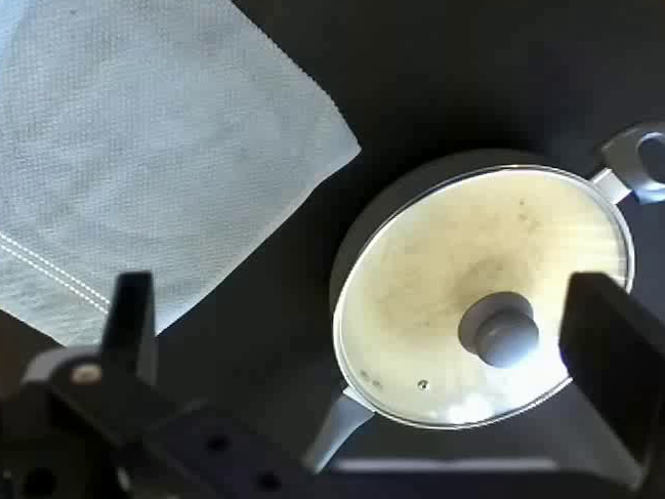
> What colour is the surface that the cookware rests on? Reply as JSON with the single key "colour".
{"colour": "black"}
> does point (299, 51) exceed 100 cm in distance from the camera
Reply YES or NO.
NO
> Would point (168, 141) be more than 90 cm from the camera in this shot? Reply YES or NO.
NO
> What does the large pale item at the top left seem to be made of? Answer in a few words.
Textured fabric
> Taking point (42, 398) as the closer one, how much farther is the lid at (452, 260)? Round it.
63 cm
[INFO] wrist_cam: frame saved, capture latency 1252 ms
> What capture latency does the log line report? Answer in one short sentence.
The reported capture latency is 1252 ms.
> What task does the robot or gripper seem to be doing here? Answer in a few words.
Handling a covered pot
